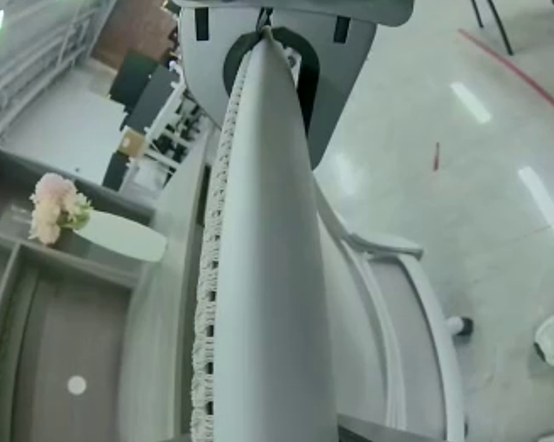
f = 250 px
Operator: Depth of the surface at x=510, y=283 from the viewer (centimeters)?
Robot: I'd say 56.0 centimeters.
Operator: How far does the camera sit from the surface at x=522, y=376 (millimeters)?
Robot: Approximately 419 millimeters.
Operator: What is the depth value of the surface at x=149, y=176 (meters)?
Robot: Maybe 3.763 meters.
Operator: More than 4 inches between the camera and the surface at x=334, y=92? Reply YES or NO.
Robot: YES.
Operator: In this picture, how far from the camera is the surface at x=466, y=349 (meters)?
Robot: The camera is 0.564 meters from the surface at x=466, y=349.
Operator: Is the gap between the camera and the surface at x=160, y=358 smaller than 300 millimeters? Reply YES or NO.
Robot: NO.
